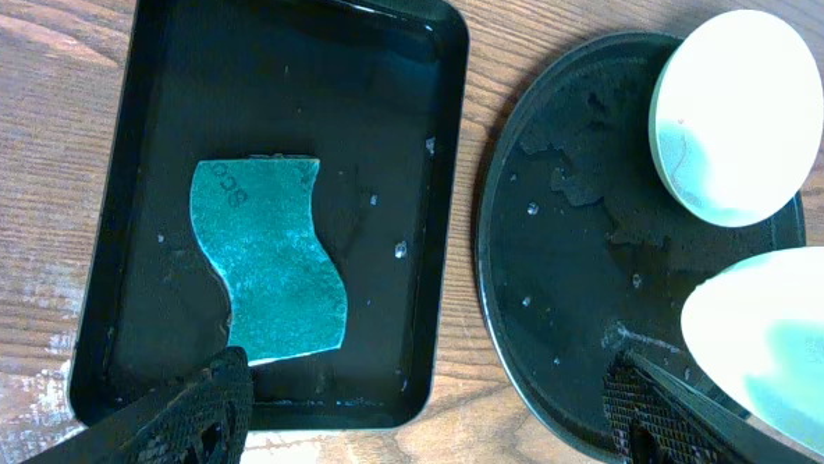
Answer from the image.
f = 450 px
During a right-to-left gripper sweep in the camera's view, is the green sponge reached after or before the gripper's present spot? After.
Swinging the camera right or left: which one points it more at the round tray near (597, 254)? Right.
